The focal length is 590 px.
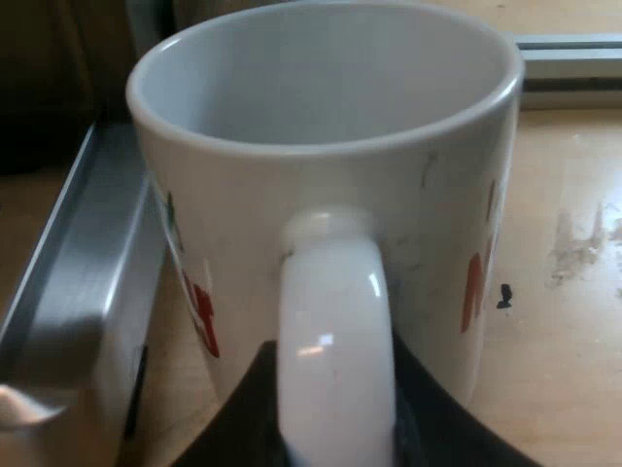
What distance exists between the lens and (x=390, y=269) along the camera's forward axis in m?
0.112

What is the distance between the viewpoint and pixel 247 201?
0.100 m

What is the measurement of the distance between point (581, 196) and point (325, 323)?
23.8cm

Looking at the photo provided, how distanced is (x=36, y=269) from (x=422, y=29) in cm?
12.6

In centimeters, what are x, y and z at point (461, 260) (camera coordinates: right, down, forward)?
(2.9, 0.3, 12.0)

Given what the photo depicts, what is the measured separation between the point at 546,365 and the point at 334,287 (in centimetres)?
15.6

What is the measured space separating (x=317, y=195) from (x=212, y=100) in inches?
2.56

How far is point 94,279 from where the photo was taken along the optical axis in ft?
0.582

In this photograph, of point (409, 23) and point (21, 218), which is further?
point (21, 218)

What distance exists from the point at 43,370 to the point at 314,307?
102 millimetres

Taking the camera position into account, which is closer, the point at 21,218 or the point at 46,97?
the point at 21,218

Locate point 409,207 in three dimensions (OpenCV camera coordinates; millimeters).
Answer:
(16, -6, 104)

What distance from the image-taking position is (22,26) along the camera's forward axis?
21.0 cm

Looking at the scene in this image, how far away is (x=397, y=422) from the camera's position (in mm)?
78

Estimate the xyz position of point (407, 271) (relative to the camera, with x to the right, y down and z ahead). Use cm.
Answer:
(1.7, 0.5, 11.4)

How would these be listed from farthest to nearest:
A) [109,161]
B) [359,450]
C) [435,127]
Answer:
[109,161]
[435,127]
[359,450]

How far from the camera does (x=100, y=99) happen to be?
23.0 centimetres

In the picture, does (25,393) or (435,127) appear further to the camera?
(25,393)

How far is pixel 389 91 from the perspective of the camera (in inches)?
6.12

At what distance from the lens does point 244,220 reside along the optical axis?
0.103m

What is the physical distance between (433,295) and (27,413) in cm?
10.4

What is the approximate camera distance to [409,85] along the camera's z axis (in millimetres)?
151

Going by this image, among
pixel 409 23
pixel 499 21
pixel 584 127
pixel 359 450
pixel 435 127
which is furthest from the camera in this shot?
pixel 499 21
